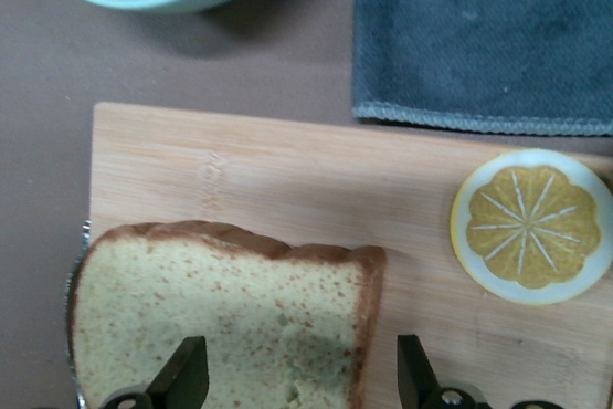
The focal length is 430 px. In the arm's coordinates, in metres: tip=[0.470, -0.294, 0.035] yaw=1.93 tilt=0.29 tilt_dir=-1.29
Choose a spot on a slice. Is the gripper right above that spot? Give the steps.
Slice: at (285, 314)
Where the gripper would land: (309, 340)
Gap right in the picture: about -0.010 m
Gap up in the picture: about 0.009 m
Picture right, in the arm's axes = (cos(yaw), sin(yaw)) = (cos(1.93), sin(1.93)) = (-0.352, 0.936)
Picture up, in the arm's axes = (-sin(yaw), cos(yaw)) = (-0.936, -0.352)
Move = gap right * picture right + gap up * picture up = -0.010 * (-0.352, 0.936) + 0.009 * (-0.936, -0.352) = (-0.005, -0.013) m
New position = tip + move = (0.470, -0.294) + (-0.005, -0.013) = (0.465, -0.307) m
Length of the move = sqrt((-0.005)^2 + (-0.013)^2) = 0.014 m
Lined up (within 0.02 m)? 0.014 < 0.02, so yes
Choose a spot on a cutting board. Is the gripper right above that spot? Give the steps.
Cutting board: at (295, 181)
Where the gripper would land: (309, 340)
Gap right in the picture: about -0.011 m
Gap up in the picture: about 0.063 m
Picture right, in the arm's axes = (cos(yaw), sin(yaw)) = (cos(1.93), sin(1.93)) = (-0.352, 0.936)
Picture up, in the arm's axes = (-sin(yaw), cos(yaw)) = (-0.936, -0.352)
Move = gap right * picture right + gap up * picture up = -0.011 * (-0.352, 0.936) + 0.063 * (-0.936, -0.352) = (-0.055, -0.032) m
New position = tip + move = (0.470, -0.294) + (-0.055, -0.032) = (0.415, -0.326) m
Length of the move = sqrt((-0.055)^2 + (-0.032)^2) = 0.064 m
Lined up (within 0.02 m)? 0.064 >= 0.02, so no
